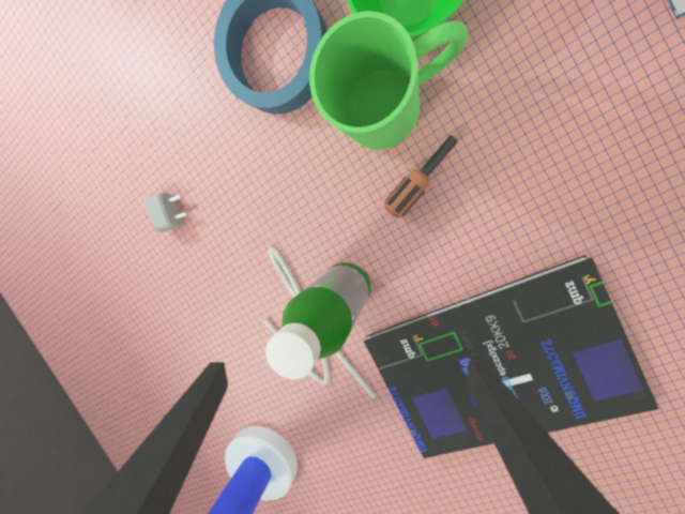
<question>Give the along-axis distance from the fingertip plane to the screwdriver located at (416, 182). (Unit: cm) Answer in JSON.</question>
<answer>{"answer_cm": 16.3}</answer>
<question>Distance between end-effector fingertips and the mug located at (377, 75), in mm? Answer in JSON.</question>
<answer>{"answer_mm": 245}</answer>
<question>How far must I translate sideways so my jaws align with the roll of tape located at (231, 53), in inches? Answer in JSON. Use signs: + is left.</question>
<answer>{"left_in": 4.1}</answer>
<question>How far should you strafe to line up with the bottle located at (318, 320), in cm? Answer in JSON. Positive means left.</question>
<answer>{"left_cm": 1.7}</answer>
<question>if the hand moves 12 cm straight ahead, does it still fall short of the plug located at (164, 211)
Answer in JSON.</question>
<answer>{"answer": true}</answer>
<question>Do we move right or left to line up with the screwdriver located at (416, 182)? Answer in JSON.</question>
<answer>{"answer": "right"}</answer>
